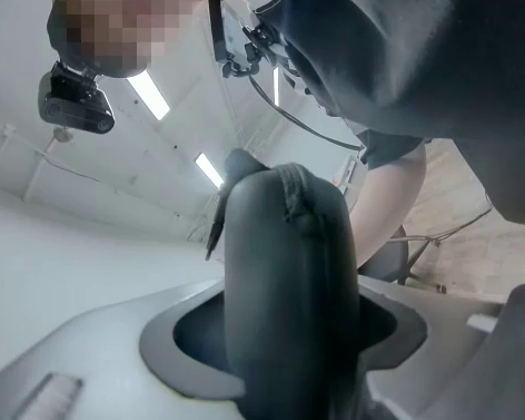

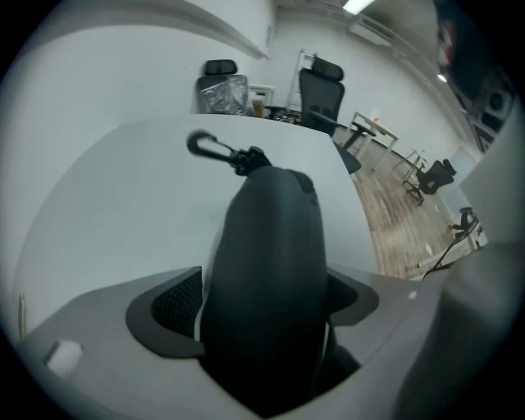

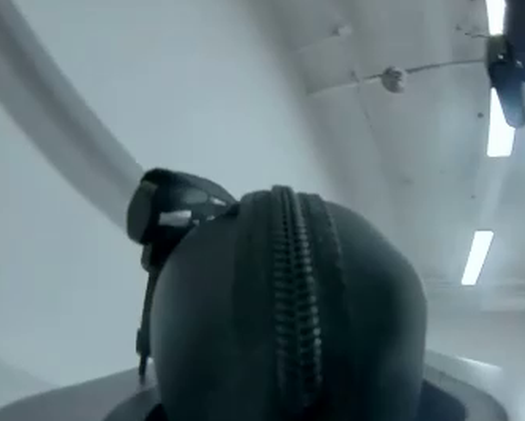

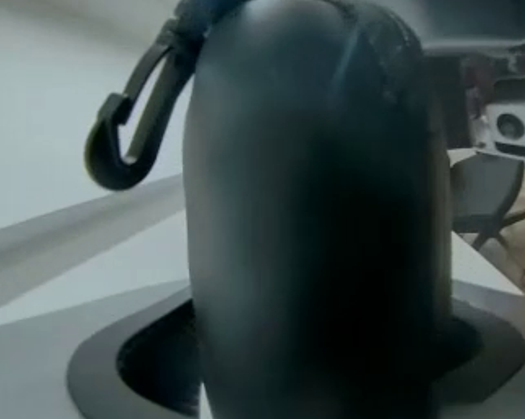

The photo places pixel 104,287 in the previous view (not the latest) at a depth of 0.69m.
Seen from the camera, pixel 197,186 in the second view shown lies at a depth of 0.16m.
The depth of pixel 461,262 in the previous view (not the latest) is 2.62m.
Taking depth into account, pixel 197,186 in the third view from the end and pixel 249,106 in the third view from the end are 1.31m apart.
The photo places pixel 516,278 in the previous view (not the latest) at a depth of 2.23m.
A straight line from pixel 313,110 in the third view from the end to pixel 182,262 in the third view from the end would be 1.13m long.
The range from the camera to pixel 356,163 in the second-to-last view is 2.21m.
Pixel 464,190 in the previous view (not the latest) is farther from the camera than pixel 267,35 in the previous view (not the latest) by 0.56m.
